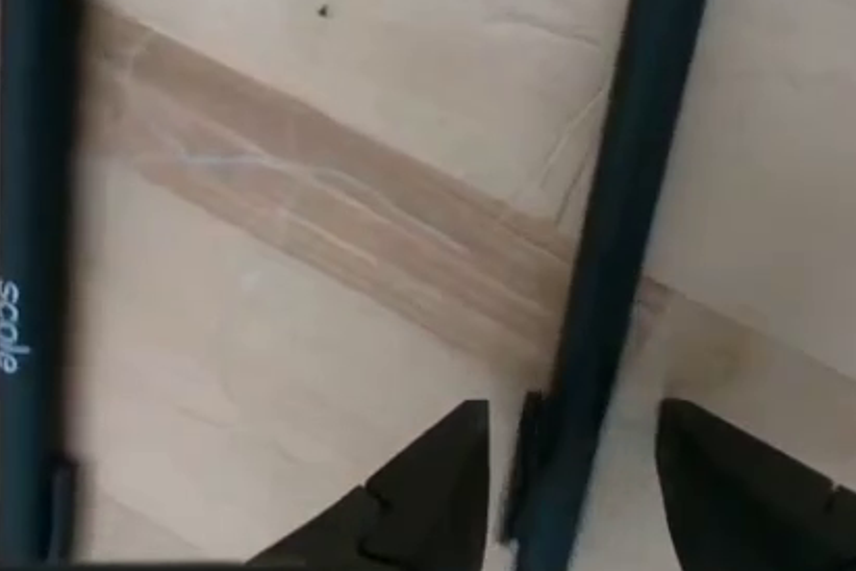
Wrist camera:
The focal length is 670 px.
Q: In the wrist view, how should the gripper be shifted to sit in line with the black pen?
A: 0.4cm to the right; 3.0cm up
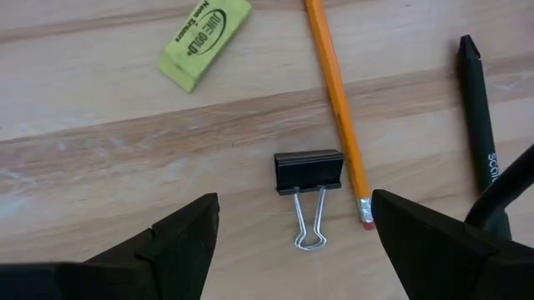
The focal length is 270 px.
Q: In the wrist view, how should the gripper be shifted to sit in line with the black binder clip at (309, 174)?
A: 0.9cm to the right; 0.2cm up
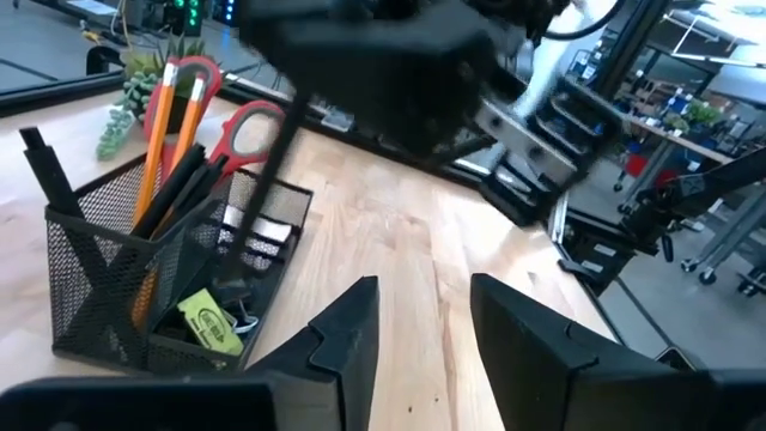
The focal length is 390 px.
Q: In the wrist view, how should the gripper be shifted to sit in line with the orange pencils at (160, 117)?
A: 14.6cm to the left; 3.4cm up
